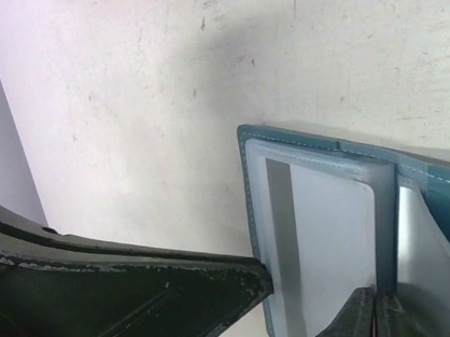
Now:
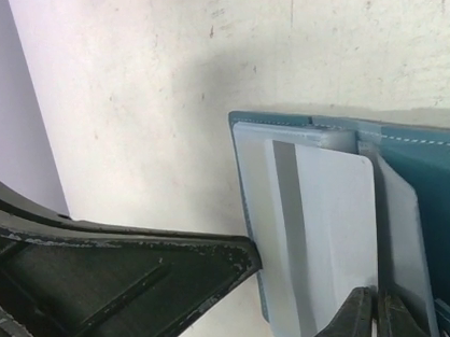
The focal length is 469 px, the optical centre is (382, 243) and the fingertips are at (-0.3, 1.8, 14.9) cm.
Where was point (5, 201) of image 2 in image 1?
out of view
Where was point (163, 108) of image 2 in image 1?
[149, 106]
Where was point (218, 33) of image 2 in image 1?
[210, 25]
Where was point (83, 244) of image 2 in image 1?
[84, 269]
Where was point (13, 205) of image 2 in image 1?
out of view
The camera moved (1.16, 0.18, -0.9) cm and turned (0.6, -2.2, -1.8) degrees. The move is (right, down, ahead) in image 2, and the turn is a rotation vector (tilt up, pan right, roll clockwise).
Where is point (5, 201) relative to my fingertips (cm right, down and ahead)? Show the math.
Match in image 1: out of view, so can't triangulate
Depth by eye ≈ 18.0 cm
Right of the camera ≈ -14.7 cm
Down from the camera ≈ -1.6 cm
From the fingertips = (right, down, depth) - fingertips = (-14.7, -1.6, 18.0) - (-0.3, 1.8, 14.9) = (-14.4, -3.4, 3.1) cm
Would the fingertips close on that exact spot? no
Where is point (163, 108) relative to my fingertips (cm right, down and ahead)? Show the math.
Match in image 1: (149, 106)
Lens distortion: small
With the camera's turn undone = (149, 106) rotated by (-0.6, 2.2, 1.8) degrees = (176, 107)
Disparity in x = 176 - 163 = 13 px
Pixels from centre = 176 - 382 = -206 px
Depth = (focal length * move right - pixels from centre * move ahead) / disparity = (469 * 1.16 - (-206) * (-0.9)) / 13 = (544.04 - 185.4) / 13 = 358.64 / 13 = 27.6 cm
Right of the camera ≈ -13.1 cm
Down from the camera ≈ -8.0 cm
From the fingertips = (right, down, depth) - fingertips = (-13.1, -8.0, 27.6) - (-0.3, 1.8, 14.9) = (-12.8, -9.8, 12.7) cm
Would the fingertips close on that exact spot? no
